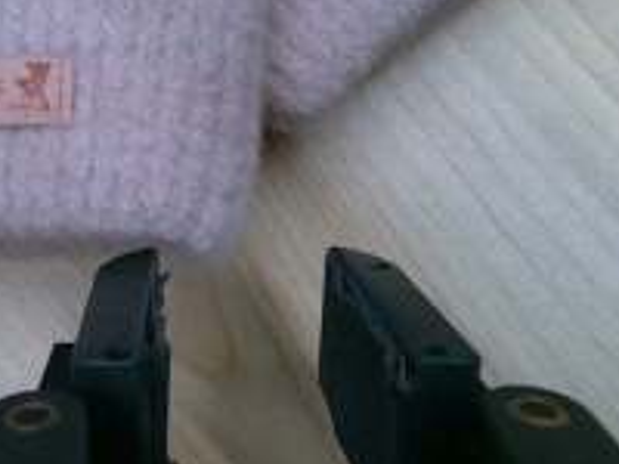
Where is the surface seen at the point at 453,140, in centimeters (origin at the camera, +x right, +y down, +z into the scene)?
(2.5, -1.6, 13.0)

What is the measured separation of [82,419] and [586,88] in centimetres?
11.0

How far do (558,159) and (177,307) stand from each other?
0.074 metres

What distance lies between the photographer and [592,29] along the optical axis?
0.135 m

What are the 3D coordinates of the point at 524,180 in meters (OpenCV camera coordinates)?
(0.038, -0.009, 0.131)

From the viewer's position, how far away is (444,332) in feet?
0.257

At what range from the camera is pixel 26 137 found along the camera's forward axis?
0.093m

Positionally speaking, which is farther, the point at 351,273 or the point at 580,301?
the point at 580,301

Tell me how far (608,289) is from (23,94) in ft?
0.347

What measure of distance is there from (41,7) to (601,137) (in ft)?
0.329

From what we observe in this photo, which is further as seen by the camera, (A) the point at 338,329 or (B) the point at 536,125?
(B) the point at 536,125

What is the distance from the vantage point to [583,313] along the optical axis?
0.130 meters

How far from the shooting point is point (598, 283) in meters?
0.131

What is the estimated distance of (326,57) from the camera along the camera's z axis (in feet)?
0.381

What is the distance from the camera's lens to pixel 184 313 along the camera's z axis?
0.120 m

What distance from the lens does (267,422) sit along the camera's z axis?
0.120 metres

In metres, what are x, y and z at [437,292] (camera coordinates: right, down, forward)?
(0.022, 0.011, 0.127)

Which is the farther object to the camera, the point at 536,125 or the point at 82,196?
the point at 536,125

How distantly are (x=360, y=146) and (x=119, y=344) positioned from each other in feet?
0.230

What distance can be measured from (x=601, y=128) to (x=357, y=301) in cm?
7.1

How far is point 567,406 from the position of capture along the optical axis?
0.245 ft
